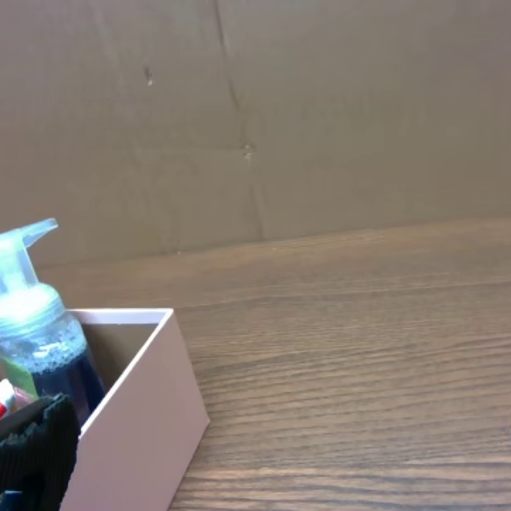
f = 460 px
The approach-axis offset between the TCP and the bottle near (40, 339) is 0.161 m.
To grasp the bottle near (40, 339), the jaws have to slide left.
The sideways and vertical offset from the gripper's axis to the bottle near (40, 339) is 0.154 m to the left and 0.094 m down.
